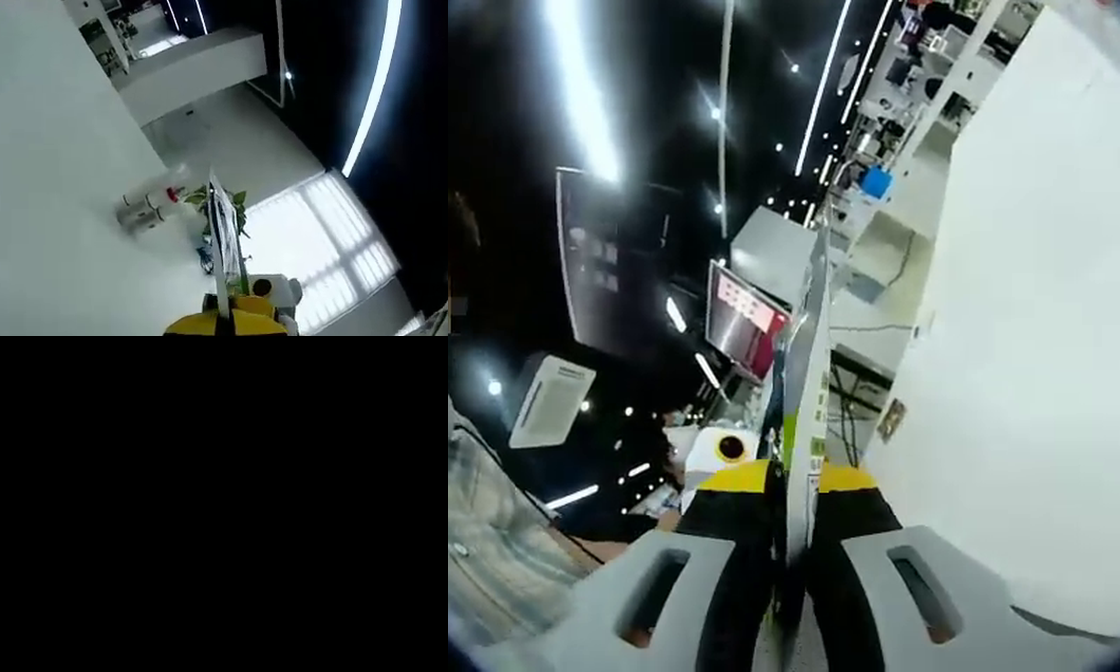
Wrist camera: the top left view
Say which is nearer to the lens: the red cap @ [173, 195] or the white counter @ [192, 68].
red cap
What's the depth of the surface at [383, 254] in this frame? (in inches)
86.2
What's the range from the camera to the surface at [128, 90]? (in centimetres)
251.7
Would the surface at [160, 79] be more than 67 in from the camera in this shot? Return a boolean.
true
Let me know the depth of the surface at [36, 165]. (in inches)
9.3
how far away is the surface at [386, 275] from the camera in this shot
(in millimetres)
2025
